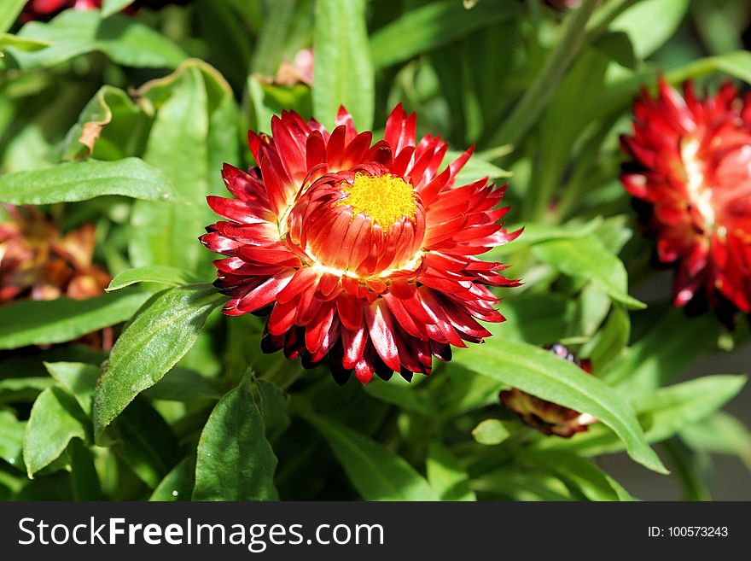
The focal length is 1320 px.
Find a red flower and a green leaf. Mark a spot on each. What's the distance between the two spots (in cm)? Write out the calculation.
Red flower: pixel (359, 246), depth ~ 21.5 cm
Green leaf: pixel (183, 165), depth ~ 26.5 cm
Gap in the image plane ~ 4.0 cm
Depth gap = 26.5 - 21.5 = 5.0 cm
Distance = sqrt(gap in the image plane**2 + depth gap**2) = sqrt(4.0**2 + 5.0**2) = 6.4 cm
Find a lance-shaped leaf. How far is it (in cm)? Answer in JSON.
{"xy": [560, 388], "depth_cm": 23.9}
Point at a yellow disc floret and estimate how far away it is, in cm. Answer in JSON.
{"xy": [381, 198], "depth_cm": 21.6}
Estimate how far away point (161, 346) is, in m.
0.218
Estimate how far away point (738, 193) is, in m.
0.281
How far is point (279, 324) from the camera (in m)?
0.206
